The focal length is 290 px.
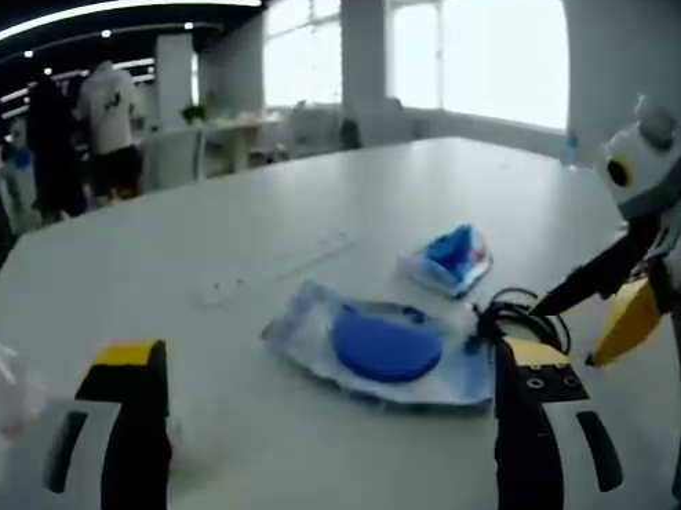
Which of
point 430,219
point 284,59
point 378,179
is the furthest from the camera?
point 284,59

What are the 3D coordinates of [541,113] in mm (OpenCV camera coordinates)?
(1522, -988, 1609)

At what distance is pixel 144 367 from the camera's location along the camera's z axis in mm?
79

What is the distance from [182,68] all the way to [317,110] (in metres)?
3.699

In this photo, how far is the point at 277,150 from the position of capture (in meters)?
2.384

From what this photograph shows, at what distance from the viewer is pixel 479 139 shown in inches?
81.67

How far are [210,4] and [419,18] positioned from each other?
150.92 inches

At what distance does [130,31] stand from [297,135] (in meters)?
3.800

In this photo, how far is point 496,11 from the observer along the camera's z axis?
56.34 inches

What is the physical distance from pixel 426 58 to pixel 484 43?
59.7cm

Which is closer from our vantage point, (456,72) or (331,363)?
(331,363)

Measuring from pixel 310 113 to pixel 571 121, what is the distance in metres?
2.205

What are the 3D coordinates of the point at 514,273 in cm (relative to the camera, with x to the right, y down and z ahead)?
(26.2, 3.5, 38.5)

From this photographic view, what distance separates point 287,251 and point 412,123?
247.7 cm

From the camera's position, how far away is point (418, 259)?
1.242 feet

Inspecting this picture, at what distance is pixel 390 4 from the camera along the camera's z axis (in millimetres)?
2046

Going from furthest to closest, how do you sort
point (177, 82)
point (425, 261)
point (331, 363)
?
1. point (177, 82)
2. point (425, 261)
3. point (331, 363)

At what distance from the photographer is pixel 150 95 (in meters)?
3.927

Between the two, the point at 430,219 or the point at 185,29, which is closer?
the point at 430,219

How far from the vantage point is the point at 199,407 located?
0.678 ft

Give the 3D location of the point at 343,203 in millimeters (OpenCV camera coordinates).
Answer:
(8, -114, 641)

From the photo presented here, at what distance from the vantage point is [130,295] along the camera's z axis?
32.6 cm

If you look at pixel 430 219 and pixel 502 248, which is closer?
pixel 502 248
